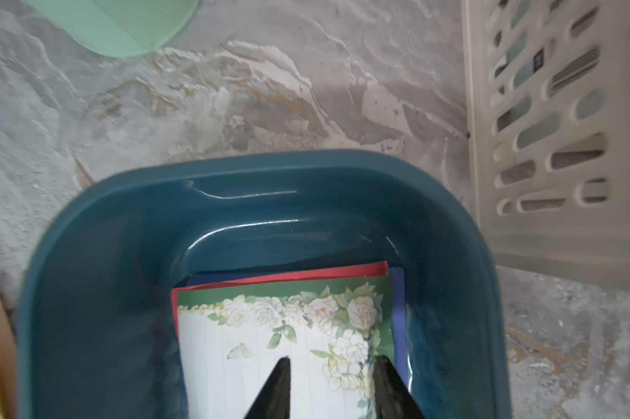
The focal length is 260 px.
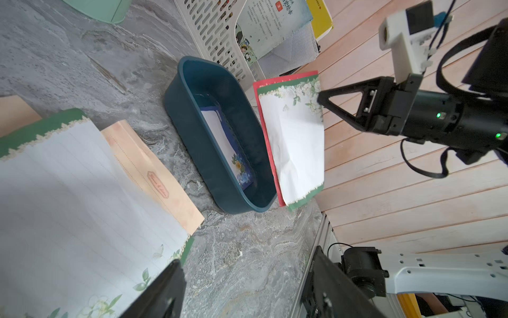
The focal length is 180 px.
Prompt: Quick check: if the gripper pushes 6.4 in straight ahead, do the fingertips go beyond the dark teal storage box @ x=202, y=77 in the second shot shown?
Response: Nope.

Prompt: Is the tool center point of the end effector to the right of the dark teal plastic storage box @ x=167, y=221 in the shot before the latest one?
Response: Yep.

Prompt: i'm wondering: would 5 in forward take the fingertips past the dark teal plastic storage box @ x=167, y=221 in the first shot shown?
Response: Yep.

